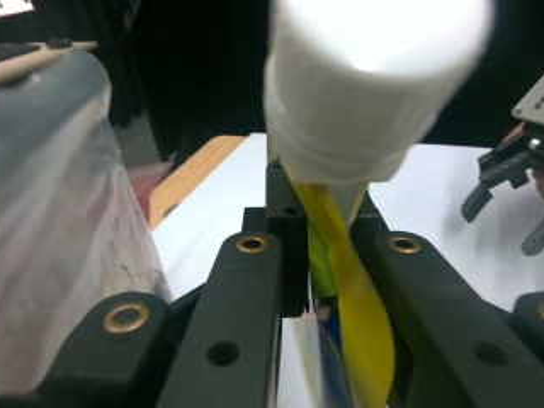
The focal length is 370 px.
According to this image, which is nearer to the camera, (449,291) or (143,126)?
(449,291)

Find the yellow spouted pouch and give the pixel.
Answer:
[352, 298]

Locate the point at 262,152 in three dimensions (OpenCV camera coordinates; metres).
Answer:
(-0.016, -0.092, 0.653)

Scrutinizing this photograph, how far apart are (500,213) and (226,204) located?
0.356 meters

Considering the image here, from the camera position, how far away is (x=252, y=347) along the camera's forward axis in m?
0.053

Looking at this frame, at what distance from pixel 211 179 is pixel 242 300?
21.52 inches

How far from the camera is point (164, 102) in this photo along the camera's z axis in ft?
4.852

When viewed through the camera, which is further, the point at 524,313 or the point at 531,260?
the point at 531,260

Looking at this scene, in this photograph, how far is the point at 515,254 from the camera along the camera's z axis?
383mm

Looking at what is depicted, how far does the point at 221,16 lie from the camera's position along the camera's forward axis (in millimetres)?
1156

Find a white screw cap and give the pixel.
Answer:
[374, 77]

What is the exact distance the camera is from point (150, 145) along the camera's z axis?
226.7 centimetres

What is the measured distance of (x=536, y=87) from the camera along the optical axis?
0.334 metres

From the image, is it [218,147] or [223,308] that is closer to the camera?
[223,308]

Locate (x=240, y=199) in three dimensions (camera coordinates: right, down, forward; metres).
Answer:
(-0.045, -0.006, 0.537)

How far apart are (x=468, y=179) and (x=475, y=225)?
0.344ft

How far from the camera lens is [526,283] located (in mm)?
352

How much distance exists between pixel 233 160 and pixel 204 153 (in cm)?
9.6

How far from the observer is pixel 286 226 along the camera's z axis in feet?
0.283
